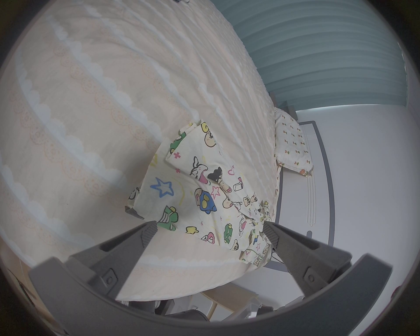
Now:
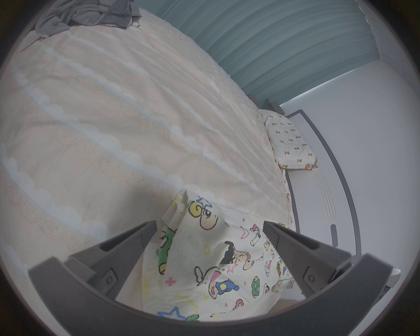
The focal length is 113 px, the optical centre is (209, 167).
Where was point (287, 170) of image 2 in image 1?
[282, 168]
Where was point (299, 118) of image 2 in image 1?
[309, 128]
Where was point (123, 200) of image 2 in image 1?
[161, 106]
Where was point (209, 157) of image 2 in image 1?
[219, 113]
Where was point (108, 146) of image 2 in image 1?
[161, 75]
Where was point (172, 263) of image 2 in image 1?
[181, 146]
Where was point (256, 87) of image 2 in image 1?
[279, 87]
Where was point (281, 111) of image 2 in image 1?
[295, 116]
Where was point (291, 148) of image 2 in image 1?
[292, 150]
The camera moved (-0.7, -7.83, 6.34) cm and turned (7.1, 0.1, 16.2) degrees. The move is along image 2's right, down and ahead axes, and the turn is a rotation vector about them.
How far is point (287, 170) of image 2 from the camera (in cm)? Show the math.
In image 1: (282, 168)
Lens distortion: too large to triangulate
Depth by eye ~ 87.8 cm
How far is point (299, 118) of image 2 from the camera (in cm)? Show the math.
In image 1: (309, 128)
Lens distortion: too large to triangulate
Depth by eye ~ 96.2 cm
